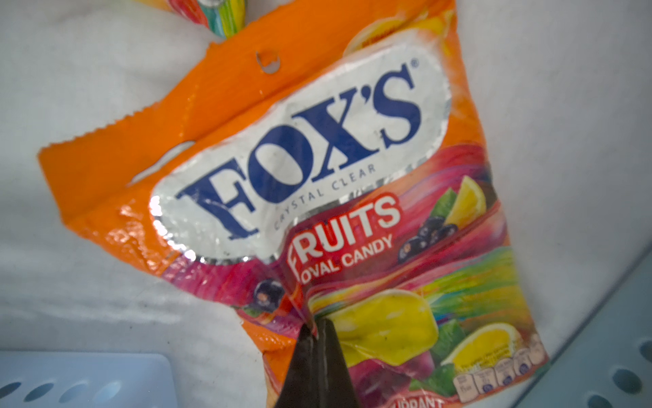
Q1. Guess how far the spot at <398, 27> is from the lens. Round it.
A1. 7 centimeters, roughly.

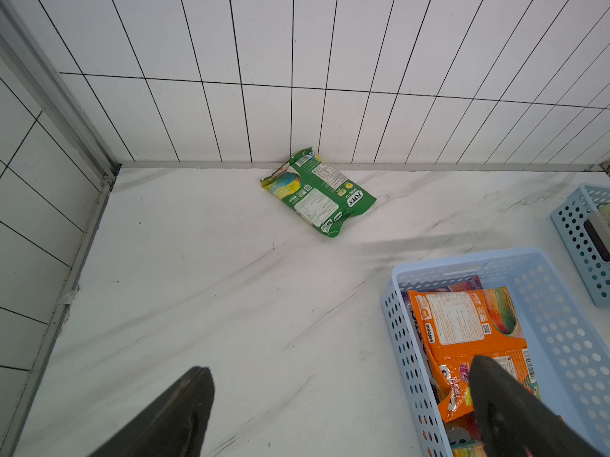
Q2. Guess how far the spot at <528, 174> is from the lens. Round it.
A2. 57 centimeters, roughly.

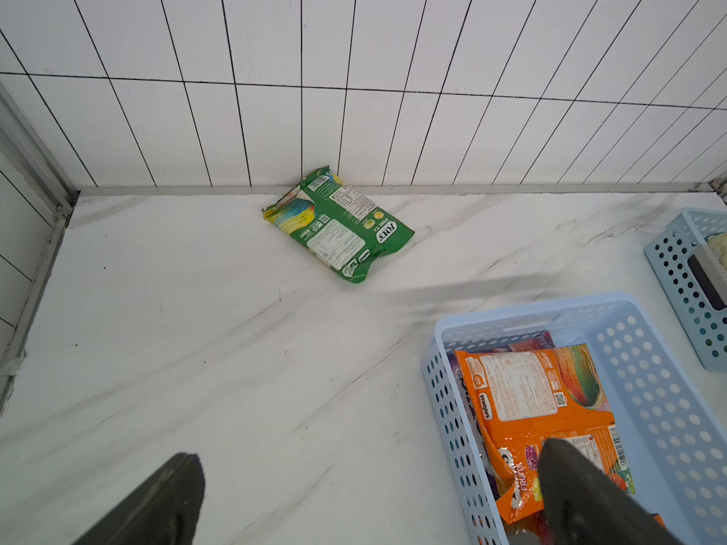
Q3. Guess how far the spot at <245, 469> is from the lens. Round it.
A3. 31 centimeters, roughly.

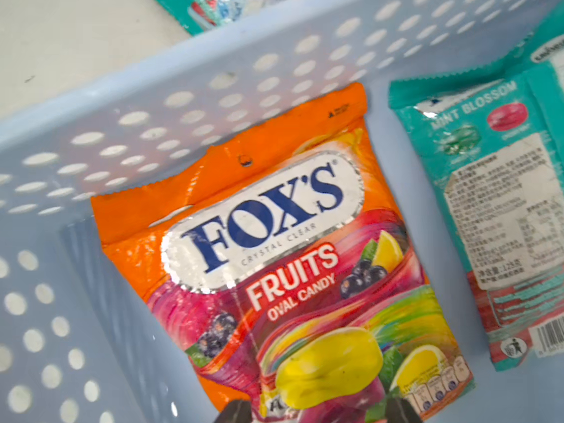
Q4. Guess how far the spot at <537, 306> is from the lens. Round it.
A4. 15 centimeters, roughly.

